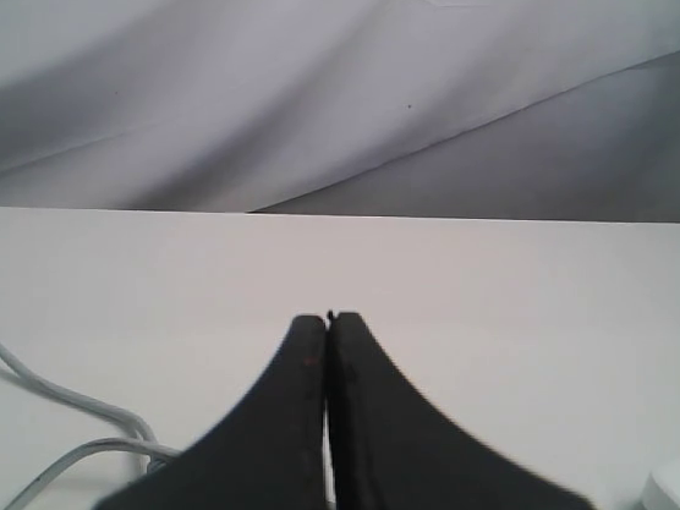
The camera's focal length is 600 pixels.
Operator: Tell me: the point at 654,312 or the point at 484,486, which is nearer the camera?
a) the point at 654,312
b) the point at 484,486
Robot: b
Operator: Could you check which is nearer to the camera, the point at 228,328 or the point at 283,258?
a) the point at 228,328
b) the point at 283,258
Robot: a
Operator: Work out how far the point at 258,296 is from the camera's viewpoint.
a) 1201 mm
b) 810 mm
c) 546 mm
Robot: c
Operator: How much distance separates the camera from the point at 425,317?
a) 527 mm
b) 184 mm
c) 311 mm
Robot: a
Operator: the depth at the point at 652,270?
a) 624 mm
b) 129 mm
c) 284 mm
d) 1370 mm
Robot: a
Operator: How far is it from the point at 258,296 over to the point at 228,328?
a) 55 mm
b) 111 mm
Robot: a
